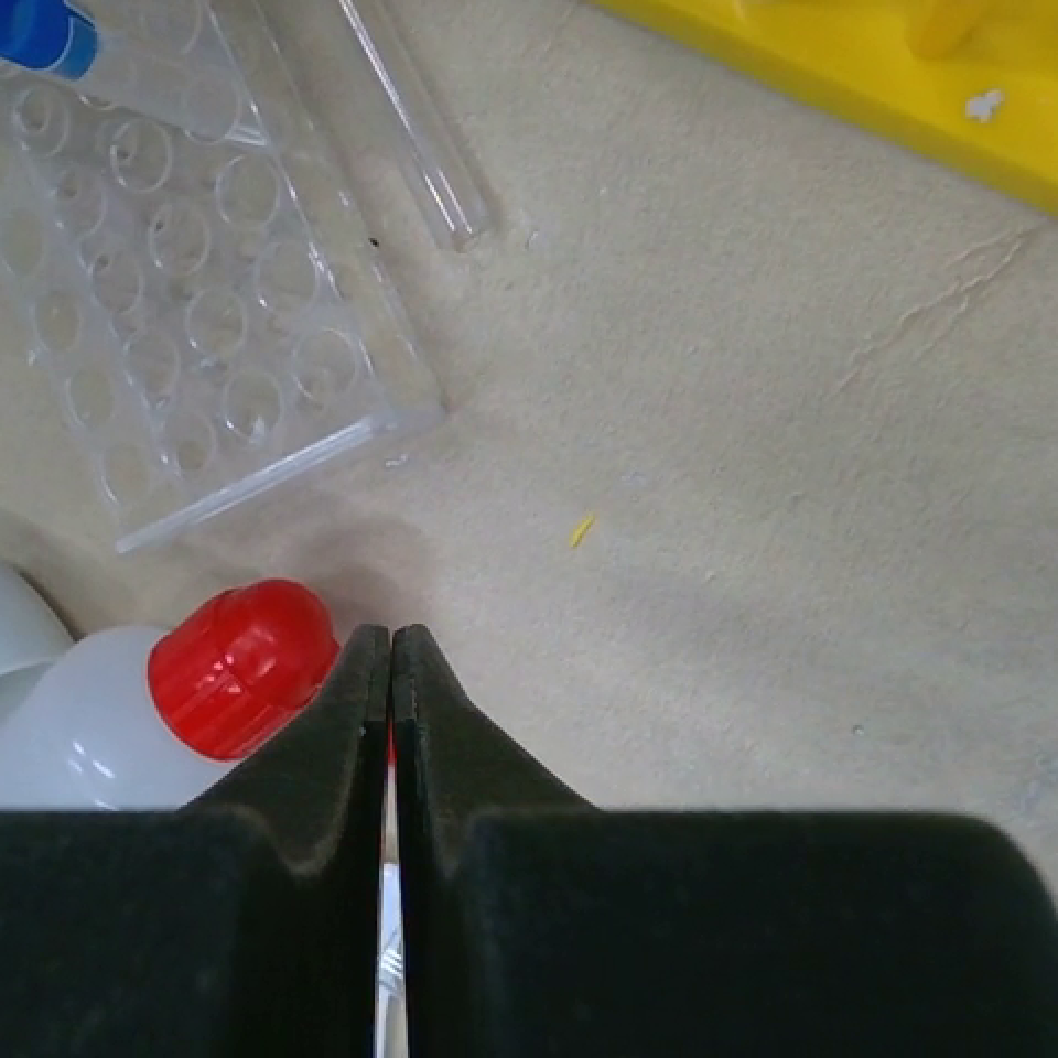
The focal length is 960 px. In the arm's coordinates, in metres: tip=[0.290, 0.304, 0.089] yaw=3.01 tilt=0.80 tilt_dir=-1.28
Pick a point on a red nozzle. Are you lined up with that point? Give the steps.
Red nozzle: at (243, 660)
Where the gripper would land if lowered vertically: (525, 553)
Gap right in the picture: about -0.050 m
Gap up in the picture: about -0.019 m
Picture right, in the arm's axes = (cos(yaw), sin(yaw)) = (cos(3.01), sin(3.01)) = (-0.991, 0.131)
Picture up, in the arm's axes = (-sin(yaw), cos(yaw)) = (-0.131, -0.991)
Move = gap right * picture right + gap up * picture up = -0.050 * (-0.991, 0.131) + (-0.019) * (-0.131, -0.991) = (0.052, 0.012) m
Goal = tip + move = (0.290, 0.304) + (0.052, 0.012) = (0.342, 0.316) m
Distance to move = sqrt(0.052^2 + 0.012^2) = 0.053 m
Lined up (within 0.02 m)? 0.053 >= 0.02, so no
